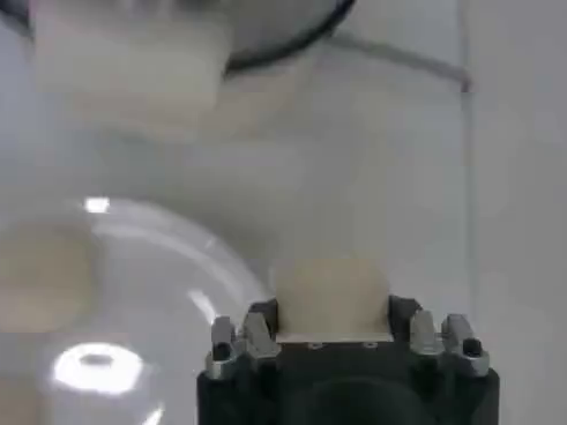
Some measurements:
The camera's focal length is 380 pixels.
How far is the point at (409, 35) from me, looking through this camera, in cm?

40.5 centimetres, roughly.

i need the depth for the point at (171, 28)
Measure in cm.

That's 21.7 centimetres.

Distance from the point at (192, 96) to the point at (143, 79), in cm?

Around 2.8 centimetres, point to point.

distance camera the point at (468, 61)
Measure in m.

I'd estimate 0.414 metres.

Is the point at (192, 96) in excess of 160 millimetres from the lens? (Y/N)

Y

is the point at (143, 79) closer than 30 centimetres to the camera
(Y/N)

Y

